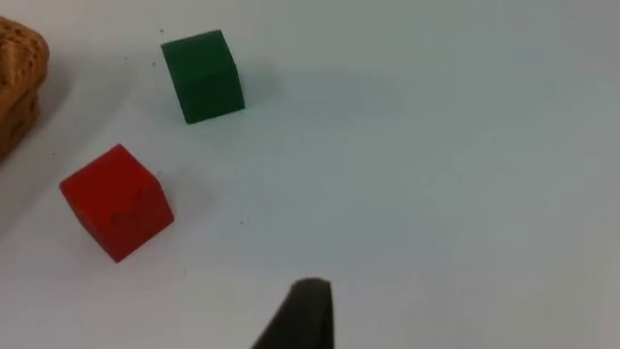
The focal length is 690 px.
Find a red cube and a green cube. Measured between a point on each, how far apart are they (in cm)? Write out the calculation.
Red cube: pixel (115, 197), depth ≈ 46.5 cm
Green cube: pixel (200, 64), depth ≈ 54.5 cm
Gap across the image ≈ 10.5 cm
Depth gap = 54.5 - 46.5 = 8.0 cm
Straight-line distance = √(gap across the image² + depth gap²) = √(10.5² + 8.0²) = 13.2 cm
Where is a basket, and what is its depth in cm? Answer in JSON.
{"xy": [24, 49], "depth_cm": 54.4}
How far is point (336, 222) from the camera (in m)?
0.509
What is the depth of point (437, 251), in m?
0.493
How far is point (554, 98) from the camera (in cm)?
58.6
